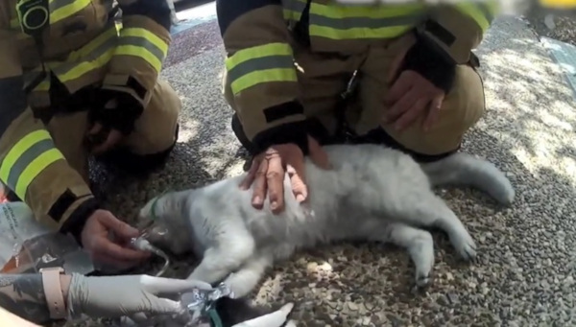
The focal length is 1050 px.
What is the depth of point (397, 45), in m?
1.75
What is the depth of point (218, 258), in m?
1.56
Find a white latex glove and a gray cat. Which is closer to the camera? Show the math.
White latex glove: pixel (126, 294), depth: about 146.7 cm
Gray cat: pixel (327, 213), depth: about 163.4 cm
Comparison: 146.7 < 163.4
Closer to the camera: white latex glove
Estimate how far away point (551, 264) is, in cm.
161.9
